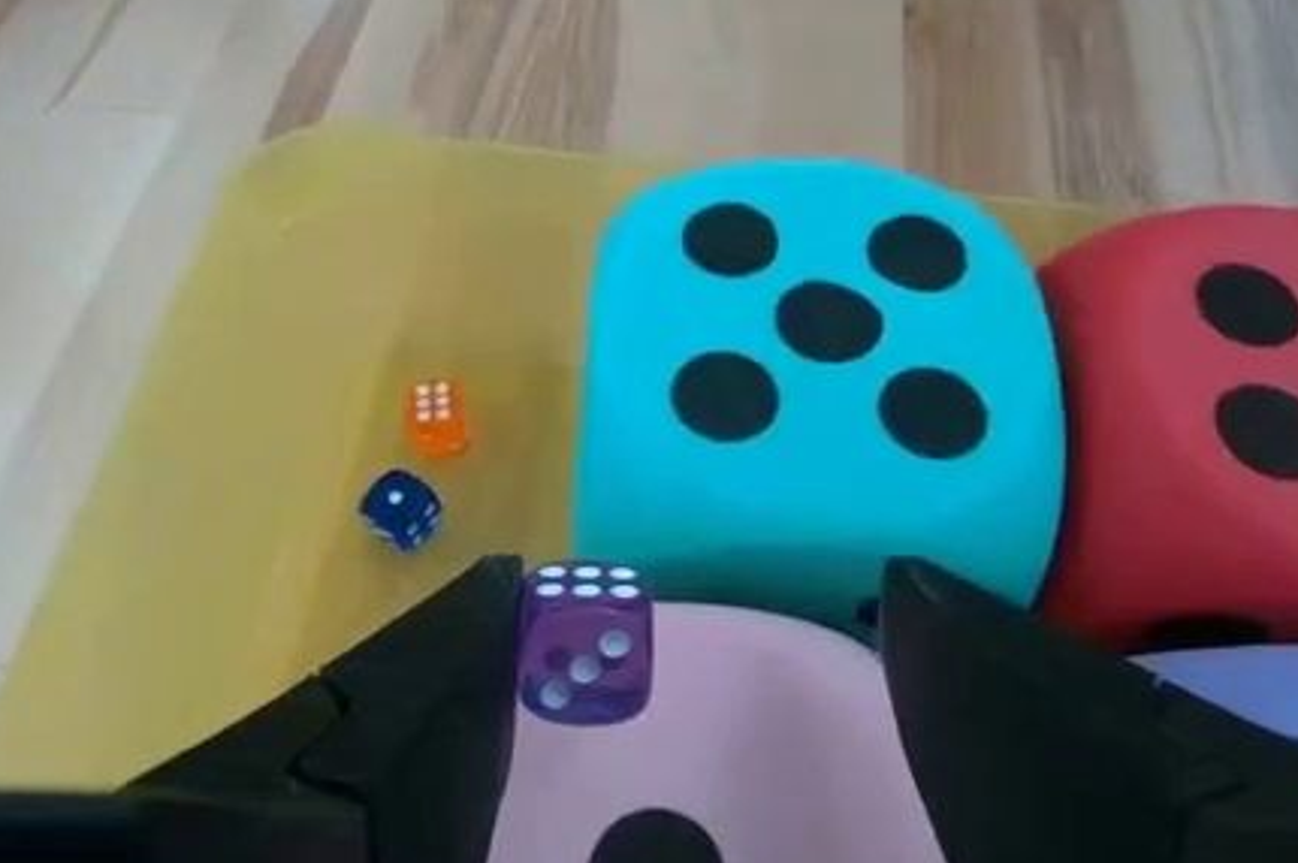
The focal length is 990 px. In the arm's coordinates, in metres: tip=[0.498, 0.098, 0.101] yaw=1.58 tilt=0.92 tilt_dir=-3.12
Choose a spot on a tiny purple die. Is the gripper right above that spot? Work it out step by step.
Tiny purple die: pixel (587, 598)
Spot straight below the gripper: (692, 674)
Offset right in the image: about -0.013 m
Offset up in the image: about -0.002 m
Image right, in the arm's axes = (cos(yaw), sin(yaw)) = (cos(1.58), sin(1.58)) = (-0.009, 1.000)
Image up, in the arm's axes = (-sin(yaw), cos(yaw)) = (-1.000, -0.009)
Move = offset right * image right + offset up * image up = -0.013 * (-0.009, 1.000) + (-0.002) * (-1.000, -0.009) = (0.002, -0.013) m
Target = tip + move = (0.498, 0.098) + (0.002, -0.013) = (0.500, 0.085) m
Distance to move = sqrt(0.002^2 + (-0.013)^2) = 0.013 m
Lined up (within 0.02 m)? 0.013 < 0.02, so yes
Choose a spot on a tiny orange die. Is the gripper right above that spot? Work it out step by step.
Tiny orange die: pixel (439, 417)
Spot straight below the gripper: (692, 674)
Offset right in the image: about -0.052 m
Offset up in the image: about 0.083 m
Image right, in the arm's axes = (cos(yaw), sin(yaw)) = (cos(1.58), sin(1.58)) = (-0.009, 1.000)
Image up, in the arm's axes = (-sin(yaw), cos(yaw)) = (-1.000, -0.009)
Move = offset right * image right + offset up * image up = -0.052 * (-0.009, 1.000) + 0.083 * (-1.000, -0.009) = (-0.083, -0.053) m
Target = tip + move = (0.498, 0.098) + (-0.083, -0.053) = (0.415, 0.045) m
Distance to move = sqrt((-0.083)^2 + (-0.053)^2) = 0.098 m
Lined up (within 0.02 m)? 0.098 >= 0.02, so no
